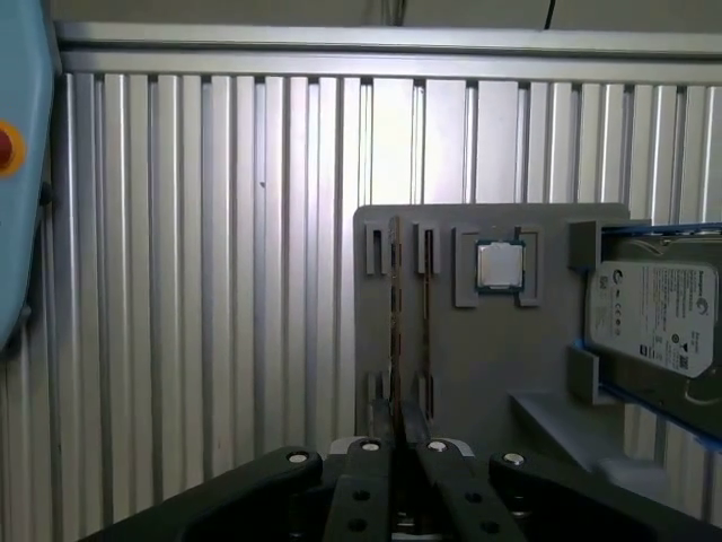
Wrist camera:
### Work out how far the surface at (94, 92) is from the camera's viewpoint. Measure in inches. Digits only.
12.8

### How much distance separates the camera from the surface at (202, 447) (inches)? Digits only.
13.5

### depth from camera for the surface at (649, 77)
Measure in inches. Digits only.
12.9

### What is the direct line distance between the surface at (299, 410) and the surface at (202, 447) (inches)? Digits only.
3.2

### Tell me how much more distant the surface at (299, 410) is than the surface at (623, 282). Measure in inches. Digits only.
2.3

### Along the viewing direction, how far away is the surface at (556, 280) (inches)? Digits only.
13.0

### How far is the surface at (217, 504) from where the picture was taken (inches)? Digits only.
3.4

